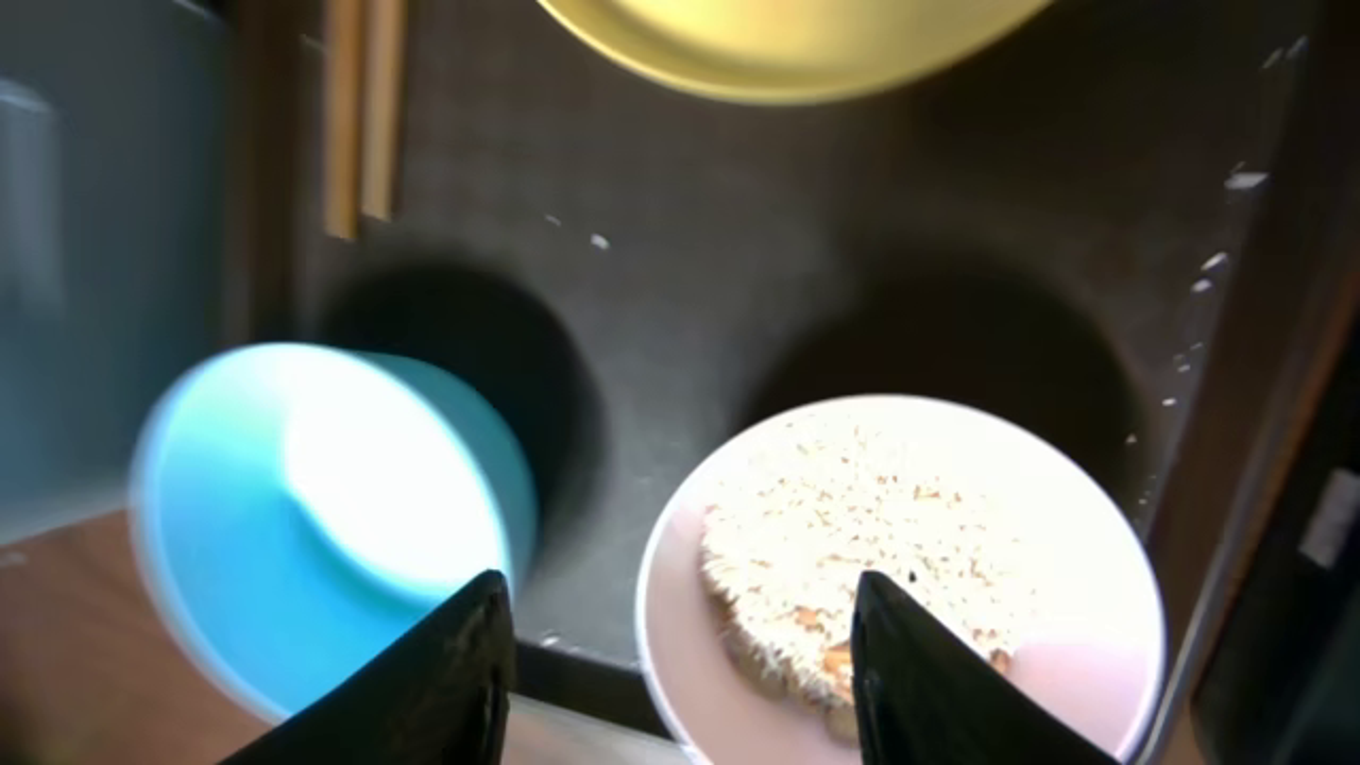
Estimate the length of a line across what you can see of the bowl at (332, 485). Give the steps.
Real span ≈ 11.7 cm
Opposite edges: (152, 591), (488, 405)
Span in the image = √((488 − 152)² + (591 − 405)²) = 384 px
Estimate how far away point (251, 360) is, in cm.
18.9
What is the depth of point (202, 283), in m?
0.23
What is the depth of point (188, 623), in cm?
21.0
